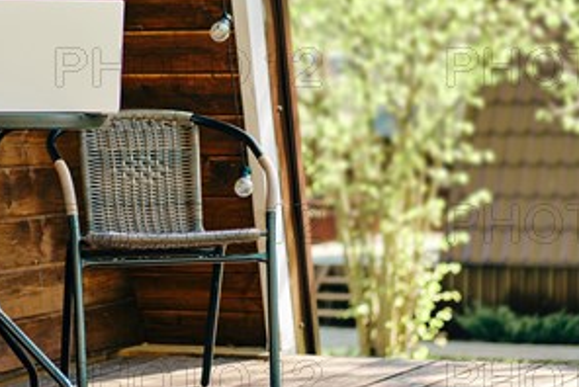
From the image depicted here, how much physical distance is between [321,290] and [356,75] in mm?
2297

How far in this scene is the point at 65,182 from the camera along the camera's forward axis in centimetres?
434

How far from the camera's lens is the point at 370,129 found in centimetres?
1081

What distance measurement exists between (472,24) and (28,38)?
22.2 ft

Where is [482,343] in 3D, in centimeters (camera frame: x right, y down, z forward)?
(114, 89, 1139)

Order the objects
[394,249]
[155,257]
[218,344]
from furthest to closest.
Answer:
[394,249] → [218,344] → [155,257]

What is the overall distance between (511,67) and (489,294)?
4.55 feet

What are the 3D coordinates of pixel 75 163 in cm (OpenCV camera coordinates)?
(-62, -9, 548)

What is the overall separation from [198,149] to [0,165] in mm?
539

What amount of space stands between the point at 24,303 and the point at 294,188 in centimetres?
92

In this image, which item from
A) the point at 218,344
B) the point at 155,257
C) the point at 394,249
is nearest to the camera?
the point at 155,257

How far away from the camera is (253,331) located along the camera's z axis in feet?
18.6

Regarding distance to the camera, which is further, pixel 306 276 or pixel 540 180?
pixel 540 180

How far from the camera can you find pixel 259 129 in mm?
5356

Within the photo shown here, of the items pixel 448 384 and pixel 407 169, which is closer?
pixel 448 384

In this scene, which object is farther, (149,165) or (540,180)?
(540,180)

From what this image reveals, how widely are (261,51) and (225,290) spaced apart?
2.44 feet

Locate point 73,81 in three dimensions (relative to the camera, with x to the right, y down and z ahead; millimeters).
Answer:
(-487, -253, 4280)

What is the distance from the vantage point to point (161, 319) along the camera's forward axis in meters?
5.76

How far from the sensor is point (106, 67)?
14.2 feet

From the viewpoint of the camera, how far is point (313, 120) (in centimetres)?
1077

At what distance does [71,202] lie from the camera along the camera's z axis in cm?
430

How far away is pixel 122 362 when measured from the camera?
5548 mm
